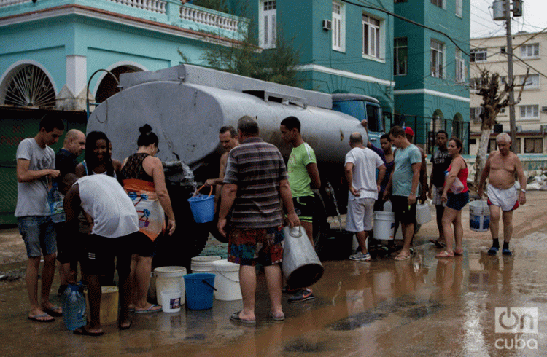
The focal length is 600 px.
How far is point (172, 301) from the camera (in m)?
5.86
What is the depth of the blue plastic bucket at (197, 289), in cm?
596.5
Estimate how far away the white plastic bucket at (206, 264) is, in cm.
647.3
